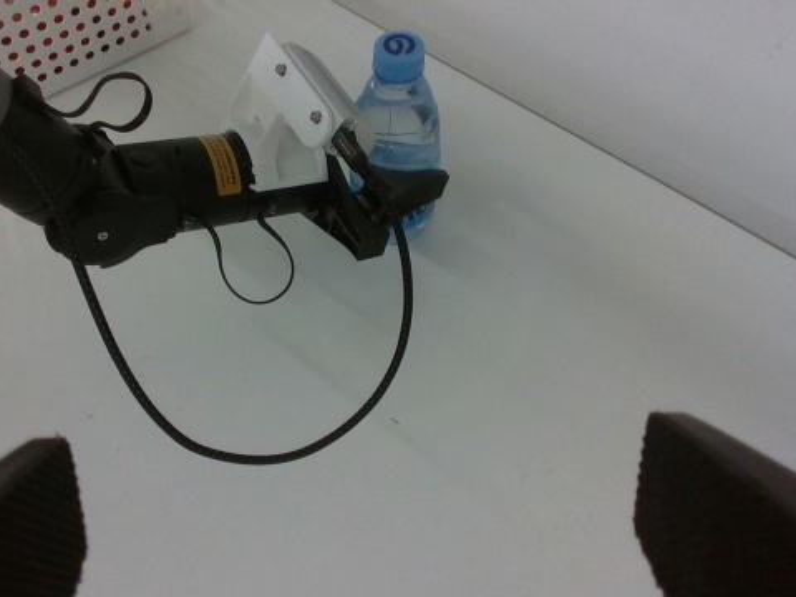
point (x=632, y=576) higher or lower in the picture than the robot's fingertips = lower
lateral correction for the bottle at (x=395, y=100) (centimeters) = right 3
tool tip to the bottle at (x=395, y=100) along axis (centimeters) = 40
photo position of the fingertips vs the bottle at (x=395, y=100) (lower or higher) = lower
